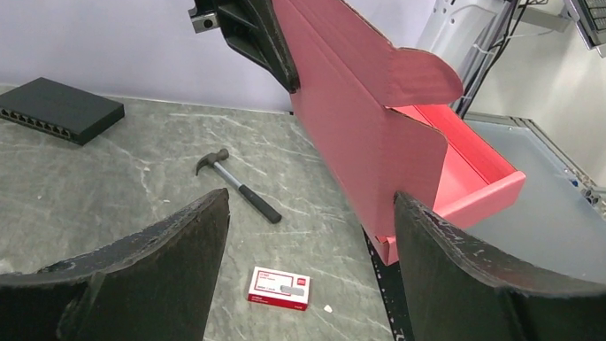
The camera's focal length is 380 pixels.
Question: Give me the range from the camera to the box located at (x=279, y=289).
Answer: 443 mm

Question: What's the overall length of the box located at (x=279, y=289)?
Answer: 68 mm

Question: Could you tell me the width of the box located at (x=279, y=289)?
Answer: 40 mm

